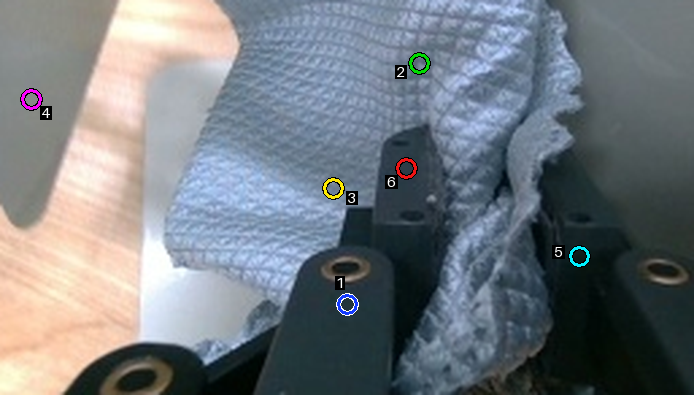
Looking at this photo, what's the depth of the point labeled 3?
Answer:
128 millimeters
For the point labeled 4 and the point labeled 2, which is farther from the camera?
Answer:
the point labeled 4
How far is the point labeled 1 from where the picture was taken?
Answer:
68 millimeters
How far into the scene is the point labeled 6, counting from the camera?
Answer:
92 millimeters
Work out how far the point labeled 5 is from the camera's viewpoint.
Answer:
77 millimeters
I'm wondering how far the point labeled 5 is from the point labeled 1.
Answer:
33 millimeters
